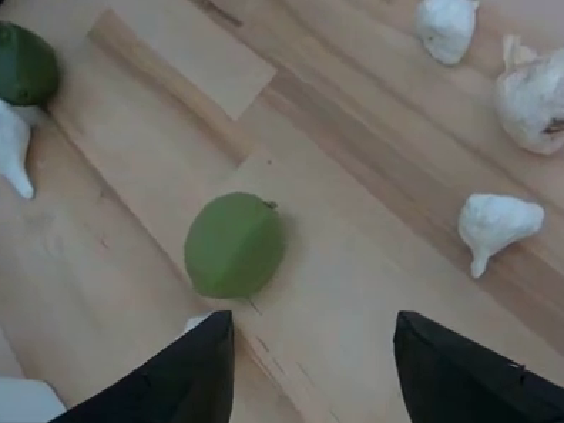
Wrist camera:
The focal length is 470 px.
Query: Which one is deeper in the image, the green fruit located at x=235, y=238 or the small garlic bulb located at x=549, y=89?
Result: green fruit
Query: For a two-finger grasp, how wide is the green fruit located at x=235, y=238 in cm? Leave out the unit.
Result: 5.3
